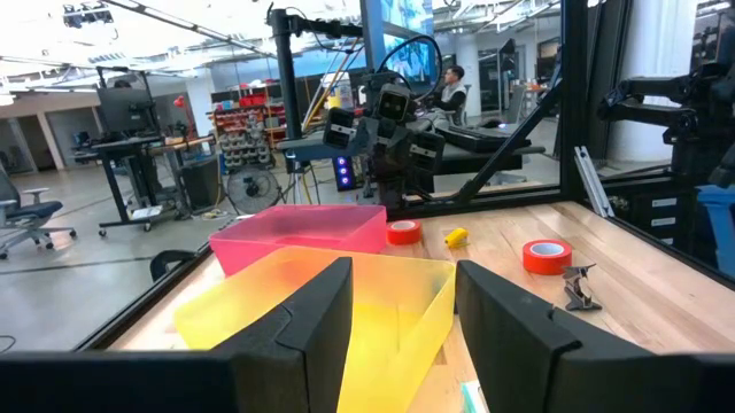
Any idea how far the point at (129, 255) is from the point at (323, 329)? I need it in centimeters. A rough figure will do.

319

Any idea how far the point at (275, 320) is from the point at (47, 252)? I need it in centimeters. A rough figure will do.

395

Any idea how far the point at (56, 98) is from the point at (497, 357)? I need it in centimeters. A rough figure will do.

549

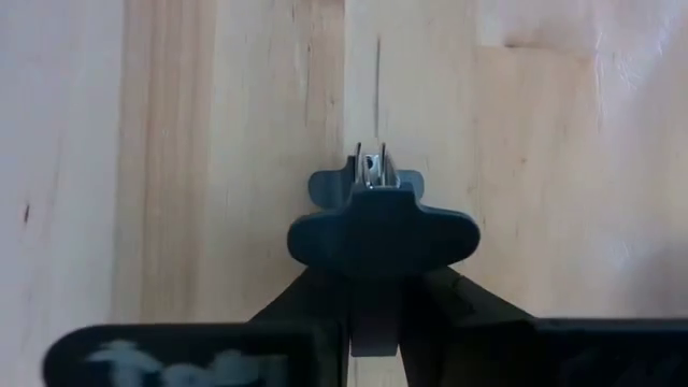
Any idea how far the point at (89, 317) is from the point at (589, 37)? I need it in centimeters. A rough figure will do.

18

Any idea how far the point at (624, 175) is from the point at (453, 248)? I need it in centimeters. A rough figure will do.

8

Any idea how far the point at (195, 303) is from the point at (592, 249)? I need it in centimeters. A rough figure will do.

12

